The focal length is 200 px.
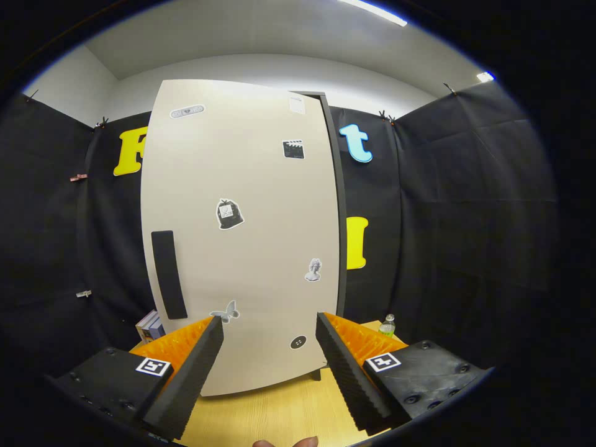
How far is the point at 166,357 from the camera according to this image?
0.066 meters

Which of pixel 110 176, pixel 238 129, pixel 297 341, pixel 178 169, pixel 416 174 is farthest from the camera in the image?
pixel 416 174

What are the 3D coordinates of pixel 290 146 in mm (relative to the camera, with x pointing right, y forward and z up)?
(-9, 318, 148)

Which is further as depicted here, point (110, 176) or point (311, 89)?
point (311, 89)

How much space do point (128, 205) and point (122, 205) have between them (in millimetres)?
34

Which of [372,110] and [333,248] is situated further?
[372,110]

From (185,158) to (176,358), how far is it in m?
0.261

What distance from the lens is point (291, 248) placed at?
31.8cm

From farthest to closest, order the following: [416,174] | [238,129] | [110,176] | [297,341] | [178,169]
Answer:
[416,174] > [110,176] > [297,341] > [238,129] > [178,169]

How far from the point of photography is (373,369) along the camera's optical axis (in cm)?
6.4

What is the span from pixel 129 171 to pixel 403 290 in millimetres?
1577

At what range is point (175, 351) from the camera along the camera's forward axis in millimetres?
76

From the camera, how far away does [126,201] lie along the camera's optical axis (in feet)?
2.185

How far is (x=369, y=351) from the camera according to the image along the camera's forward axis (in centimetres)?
8.5

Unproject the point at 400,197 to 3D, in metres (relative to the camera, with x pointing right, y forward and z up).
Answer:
(0.592, 1.054, 0.171)

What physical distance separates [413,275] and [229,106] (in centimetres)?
114.1

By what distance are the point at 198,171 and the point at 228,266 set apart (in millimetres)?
157

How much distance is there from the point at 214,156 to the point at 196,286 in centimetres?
20.9

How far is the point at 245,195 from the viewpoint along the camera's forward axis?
10.98 inches

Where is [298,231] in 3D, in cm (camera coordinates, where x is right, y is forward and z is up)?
(0.1, 32.4, -1.4)

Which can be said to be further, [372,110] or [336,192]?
[372,110]

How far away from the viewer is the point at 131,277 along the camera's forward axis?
0.663 metres

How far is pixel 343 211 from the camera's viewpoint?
37.4cm
